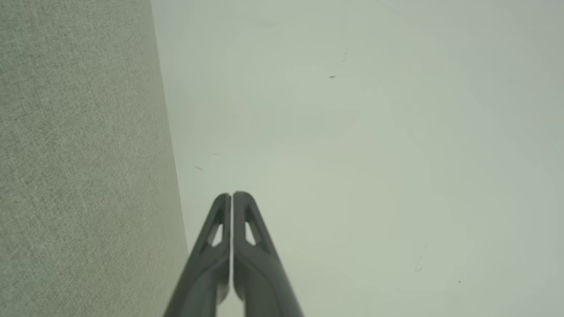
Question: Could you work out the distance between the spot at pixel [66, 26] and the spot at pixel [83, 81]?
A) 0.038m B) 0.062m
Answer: A)

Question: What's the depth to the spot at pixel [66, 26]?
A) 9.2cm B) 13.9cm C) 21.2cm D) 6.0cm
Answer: C)

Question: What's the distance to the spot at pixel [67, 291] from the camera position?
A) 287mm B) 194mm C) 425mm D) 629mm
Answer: B)

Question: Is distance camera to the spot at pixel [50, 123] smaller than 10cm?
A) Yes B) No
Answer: B)

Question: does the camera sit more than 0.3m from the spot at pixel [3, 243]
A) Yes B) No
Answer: B)

